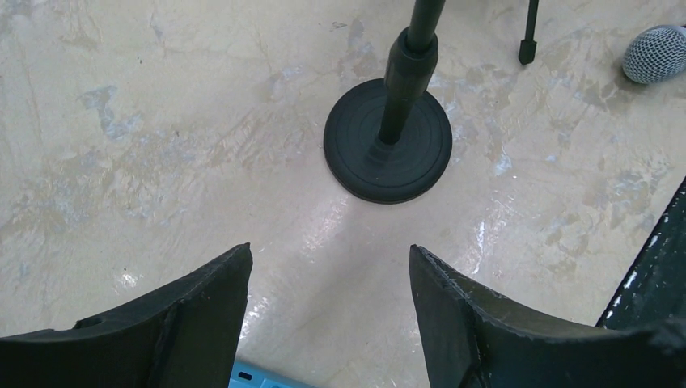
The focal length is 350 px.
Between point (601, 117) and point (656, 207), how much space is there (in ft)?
0.31

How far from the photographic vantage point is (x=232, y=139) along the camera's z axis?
1.004 ft

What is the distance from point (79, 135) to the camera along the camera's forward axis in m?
0.30

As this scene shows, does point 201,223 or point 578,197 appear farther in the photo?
point 578,197

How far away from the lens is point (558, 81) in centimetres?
34.0

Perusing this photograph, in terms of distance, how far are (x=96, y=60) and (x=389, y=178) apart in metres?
0.29

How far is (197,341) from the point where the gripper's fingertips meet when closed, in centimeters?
6.6

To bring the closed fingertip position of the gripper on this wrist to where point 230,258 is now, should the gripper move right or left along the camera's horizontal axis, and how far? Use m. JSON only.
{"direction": "left", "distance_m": 0.034}

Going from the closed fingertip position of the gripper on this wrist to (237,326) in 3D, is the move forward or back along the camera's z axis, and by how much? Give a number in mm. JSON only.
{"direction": "back", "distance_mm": 21}

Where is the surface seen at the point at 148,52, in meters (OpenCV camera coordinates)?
(-0.187, -0.135, 0.322)

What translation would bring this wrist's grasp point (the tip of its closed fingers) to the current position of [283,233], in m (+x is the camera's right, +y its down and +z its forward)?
(-0.046, 0.006, 0.141)

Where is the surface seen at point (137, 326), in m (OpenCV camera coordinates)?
(-0.042, 0.026, 0.069)

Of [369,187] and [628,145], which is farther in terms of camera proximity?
[628,145]

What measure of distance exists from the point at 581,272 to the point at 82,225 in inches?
16.51

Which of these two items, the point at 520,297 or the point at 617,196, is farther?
the point at 617,196

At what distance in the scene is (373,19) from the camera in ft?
1.13

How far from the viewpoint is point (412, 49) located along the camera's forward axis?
172mm

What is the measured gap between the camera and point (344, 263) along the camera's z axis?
0.939 ft

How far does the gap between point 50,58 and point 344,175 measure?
291 mm

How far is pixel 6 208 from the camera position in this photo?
0.920 ft

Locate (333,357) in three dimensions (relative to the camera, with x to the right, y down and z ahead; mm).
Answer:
(-11, 125, 268)

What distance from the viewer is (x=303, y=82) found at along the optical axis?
324mm

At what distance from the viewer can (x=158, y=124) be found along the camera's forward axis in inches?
12.03

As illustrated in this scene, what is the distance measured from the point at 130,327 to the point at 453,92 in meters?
0.32

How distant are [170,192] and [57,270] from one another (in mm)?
103
